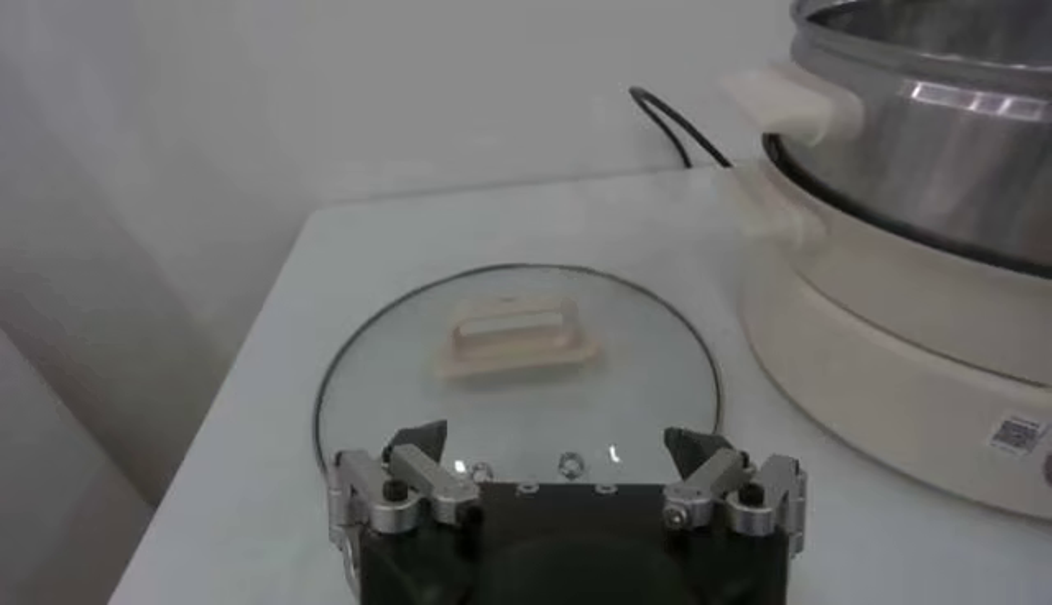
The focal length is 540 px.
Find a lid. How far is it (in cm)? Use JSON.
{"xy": [546, 355], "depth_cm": 34.9}
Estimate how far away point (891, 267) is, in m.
0.25
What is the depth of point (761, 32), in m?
0.55
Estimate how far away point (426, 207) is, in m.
0.59
